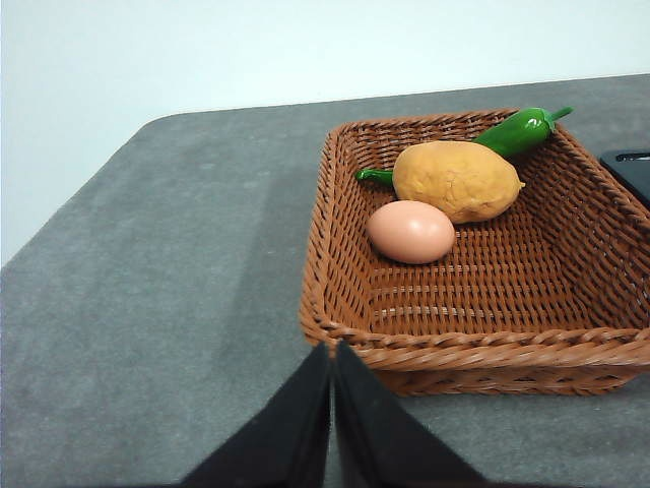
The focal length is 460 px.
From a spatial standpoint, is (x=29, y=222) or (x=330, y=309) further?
(x=29, y=222)

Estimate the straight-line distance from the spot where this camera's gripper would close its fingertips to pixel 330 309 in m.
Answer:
0.108

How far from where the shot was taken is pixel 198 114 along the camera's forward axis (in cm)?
71.9

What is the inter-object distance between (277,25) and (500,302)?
52.9 centimetres

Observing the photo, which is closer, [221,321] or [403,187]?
[221,321]

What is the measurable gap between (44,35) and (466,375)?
28.56 inches

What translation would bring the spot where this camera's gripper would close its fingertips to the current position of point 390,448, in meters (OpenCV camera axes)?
(0.008, 0.003, -0.049)

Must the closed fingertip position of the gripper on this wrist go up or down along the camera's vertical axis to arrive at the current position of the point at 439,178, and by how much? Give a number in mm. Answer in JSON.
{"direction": "up", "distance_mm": 77}

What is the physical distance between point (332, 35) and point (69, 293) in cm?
49.5

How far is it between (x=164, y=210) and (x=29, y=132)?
428mm

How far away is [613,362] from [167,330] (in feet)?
0.835

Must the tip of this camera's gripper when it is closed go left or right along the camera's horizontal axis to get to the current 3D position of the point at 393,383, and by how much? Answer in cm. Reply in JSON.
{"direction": "right", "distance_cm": 2.9}

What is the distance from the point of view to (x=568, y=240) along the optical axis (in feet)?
1.028

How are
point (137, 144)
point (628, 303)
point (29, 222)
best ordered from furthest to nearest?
point (29, 222), point (137, 144), point (628, 303)

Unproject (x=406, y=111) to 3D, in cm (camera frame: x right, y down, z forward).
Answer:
(10.4, -18.7, 64.6)

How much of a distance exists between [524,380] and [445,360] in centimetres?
6.2

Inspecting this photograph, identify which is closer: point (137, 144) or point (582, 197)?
point (582, 197)

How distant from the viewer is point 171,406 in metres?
0.256

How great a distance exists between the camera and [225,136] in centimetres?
62.4

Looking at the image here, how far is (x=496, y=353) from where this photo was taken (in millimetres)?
192

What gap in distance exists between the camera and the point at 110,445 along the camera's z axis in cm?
23.9

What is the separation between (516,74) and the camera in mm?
696

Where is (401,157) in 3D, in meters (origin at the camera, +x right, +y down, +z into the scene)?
(0.054, -0.068, 0.360)

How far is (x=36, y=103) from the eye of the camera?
695 millimetres

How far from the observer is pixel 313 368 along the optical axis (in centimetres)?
10.5

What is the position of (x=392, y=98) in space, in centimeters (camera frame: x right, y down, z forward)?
(9.1, -22.3, 70.2)

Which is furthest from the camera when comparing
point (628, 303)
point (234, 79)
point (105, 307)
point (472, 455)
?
point (234, 79)
